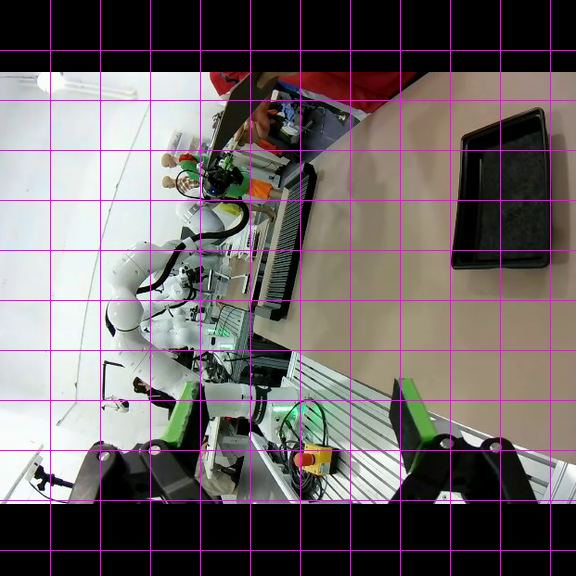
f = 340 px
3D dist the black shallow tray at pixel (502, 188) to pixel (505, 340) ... 0.6 feet
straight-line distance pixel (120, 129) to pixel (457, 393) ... 19.0 feet
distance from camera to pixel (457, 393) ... 1.2 feet
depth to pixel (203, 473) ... 6.8 feet
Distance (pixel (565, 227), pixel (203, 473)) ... 8.0 feet
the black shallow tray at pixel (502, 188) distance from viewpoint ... 1.1 feet
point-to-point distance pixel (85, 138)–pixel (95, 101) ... 2.3 feet
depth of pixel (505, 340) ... 1.0 feet
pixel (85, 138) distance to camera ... 14.3 feet
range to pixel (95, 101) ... 14.1 feet
